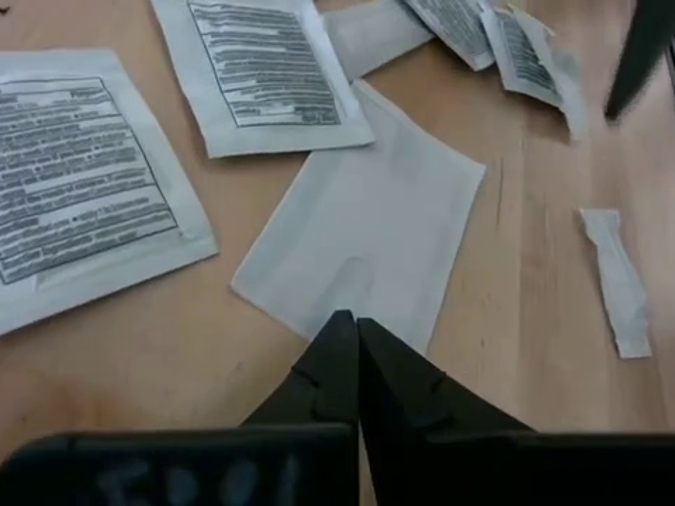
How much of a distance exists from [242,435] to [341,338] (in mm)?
57

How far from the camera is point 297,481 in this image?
0.036 metres

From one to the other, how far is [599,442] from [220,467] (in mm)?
30

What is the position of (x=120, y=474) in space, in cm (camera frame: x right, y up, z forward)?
(-1.7, -1.8, 3.5)

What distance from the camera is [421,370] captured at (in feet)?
0.255

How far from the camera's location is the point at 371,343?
0.089 m

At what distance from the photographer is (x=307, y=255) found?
0.127 m

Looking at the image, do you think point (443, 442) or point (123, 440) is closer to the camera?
point (123, 440)

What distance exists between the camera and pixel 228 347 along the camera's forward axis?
106 millimetres

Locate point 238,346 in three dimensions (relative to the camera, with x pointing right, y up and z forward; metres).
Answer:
(-0.024, -0.022, 0.107)

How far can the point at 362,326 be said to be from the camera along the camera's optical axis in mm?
101

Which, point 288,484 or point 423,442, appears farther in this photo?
point 423,442

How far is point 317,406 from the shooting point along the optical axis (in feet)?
0.211

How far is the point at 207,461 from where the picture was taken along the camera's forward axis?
35 mm

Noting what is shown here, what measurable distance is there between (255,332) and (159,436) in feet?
0.248

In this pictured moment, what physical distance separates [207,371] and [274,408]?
0.141 ft
